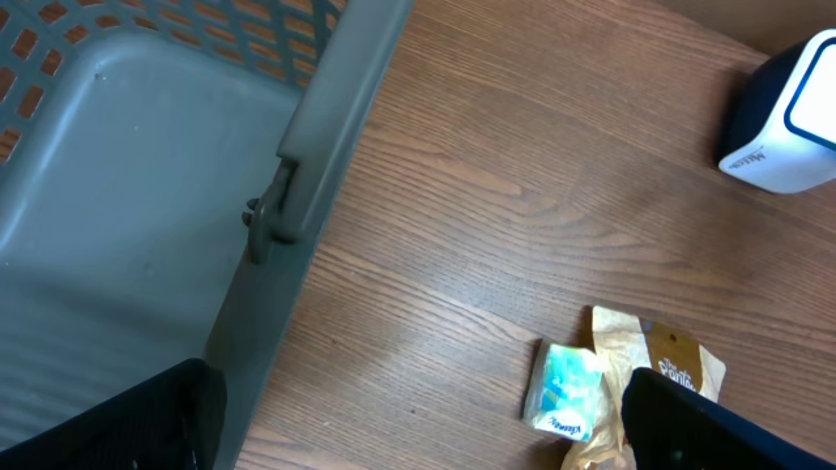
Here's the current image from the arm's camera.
Closer to the TCP: the grey basket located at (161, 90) or the teal packet?
[A] the teal packet
[B] the grey basket
Answer: [A]
